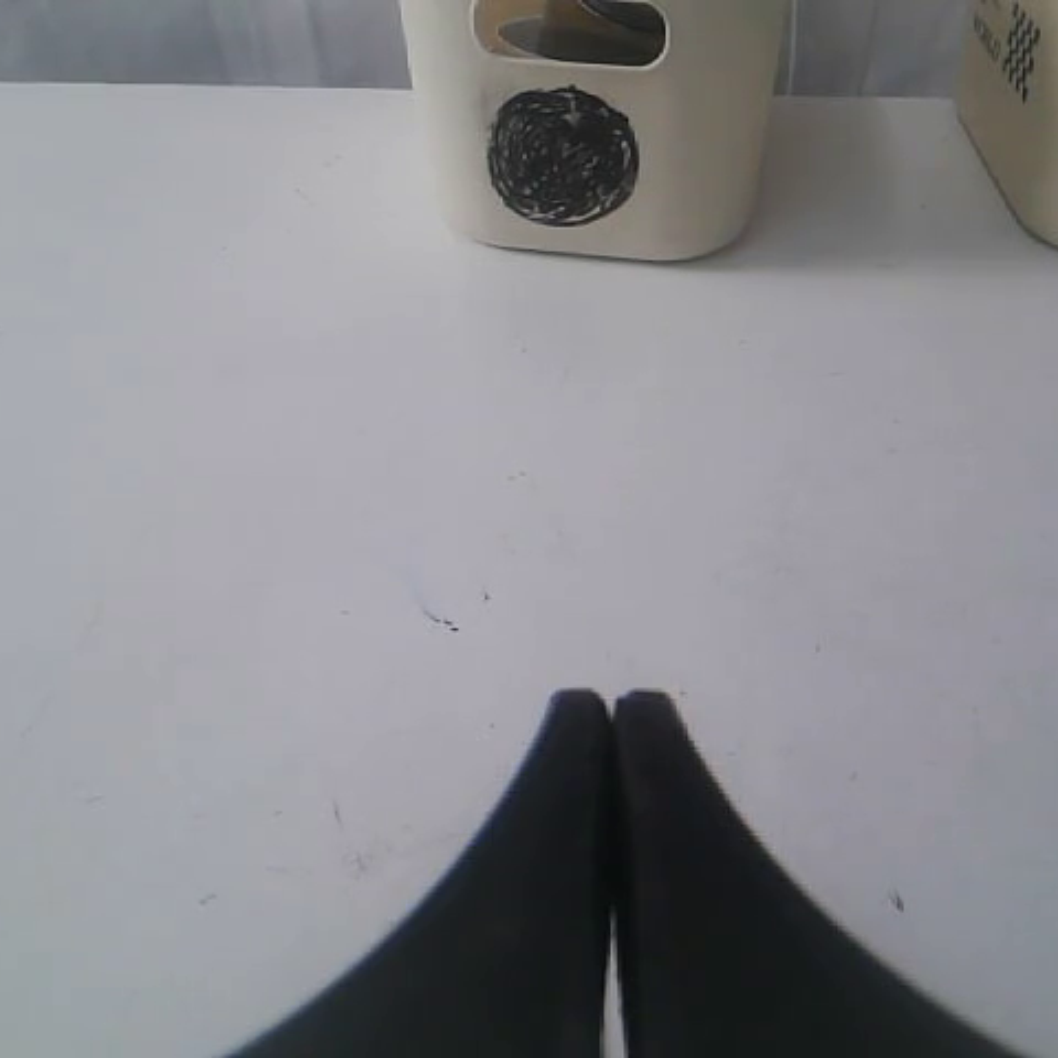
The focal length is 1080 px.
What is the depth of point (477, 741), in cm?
29.3
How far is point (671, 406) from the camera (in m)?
0.420
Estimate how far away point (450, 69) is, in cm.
44.5
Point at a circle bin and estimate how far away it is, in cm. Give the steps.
Position in the image: (591, 131)
Edges: (426, 130), (763, 130)
Size in the image = 763 - 426 = 337 px
True size ≈ 14.8 cm
Distance = focal length · true size / size in the image = 1080 · 14.8 / 337 = 47.4 cm
